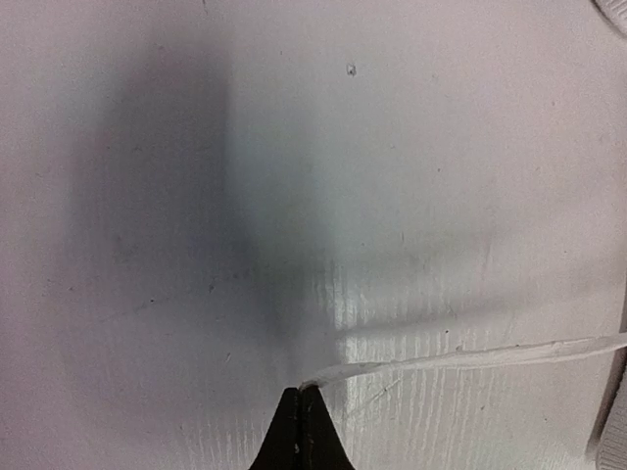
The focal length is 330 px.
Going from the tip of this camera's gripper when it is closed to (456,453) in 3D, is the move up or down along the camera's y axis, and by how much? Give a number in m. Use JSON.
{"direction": "down", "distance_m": 0.052}

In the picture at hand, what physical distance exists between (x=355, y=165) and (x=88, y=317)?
0.11 m

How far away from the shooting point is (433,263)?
0.12 meters

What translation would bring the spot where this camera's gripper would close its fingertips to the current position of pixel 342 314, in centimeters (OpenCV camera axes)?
(1.2, -2.3, 1.7)

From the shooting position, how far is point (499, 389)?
0.400 feet

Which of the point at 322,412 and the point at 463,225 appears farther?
the point at 463,225

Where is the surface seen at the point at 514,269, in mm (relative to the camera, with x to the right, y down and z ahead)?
(89, 17, 122)

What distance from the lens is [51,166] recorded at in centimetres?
9.4

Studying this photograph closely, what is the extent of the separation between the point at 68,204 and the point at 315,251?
3.47 inches

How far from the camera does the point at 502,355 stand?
0.399ft

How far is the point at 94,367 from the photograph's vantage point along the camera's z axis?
3.80 inches

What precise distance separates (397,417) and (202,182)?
11.4 cm

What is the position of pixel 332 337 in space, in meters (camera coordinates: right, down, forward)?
(0.009, 0.037, 0.110)

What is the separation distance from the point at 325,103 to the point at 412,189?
0.141ft

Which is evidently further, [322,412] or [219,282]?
[219,282]

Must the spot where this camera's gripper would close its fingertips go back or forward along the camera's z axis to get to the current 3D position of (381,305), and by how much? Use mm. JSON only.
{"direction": "forward", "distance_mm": 19}

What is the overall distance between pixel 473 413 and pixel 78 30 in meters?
0.23

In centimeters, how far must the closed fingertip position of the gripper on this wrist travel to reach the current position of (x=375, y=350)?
3.2

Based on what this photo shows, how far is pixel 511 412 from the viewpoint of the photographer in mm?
124

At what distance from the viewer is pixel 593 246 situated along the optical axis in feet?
0.43

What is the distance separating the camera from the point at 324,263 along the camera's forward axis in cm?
10.9

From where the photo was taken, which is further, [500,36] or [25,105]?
[500,36]

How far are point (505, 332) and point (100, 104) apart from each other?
0.601 feet

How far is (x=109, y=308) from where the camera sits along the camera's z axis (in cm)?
9.8

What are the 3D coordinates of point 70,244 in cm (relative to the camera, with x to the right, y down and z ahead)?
(-8.1, 0.5, 9.6)
